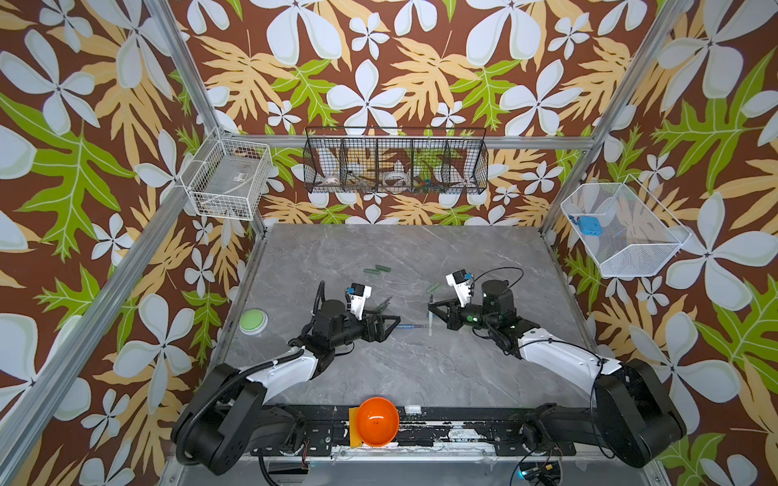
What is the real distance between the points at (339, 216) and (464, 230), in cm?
52.2
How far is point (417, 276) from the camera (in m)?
1.089
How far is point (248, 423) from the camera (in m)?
0.441
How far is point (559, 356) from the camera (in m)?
0.535
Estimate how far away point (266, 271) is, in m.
1.100
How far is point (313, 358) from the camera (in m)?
0.619
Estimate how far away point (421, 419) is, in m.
0.803
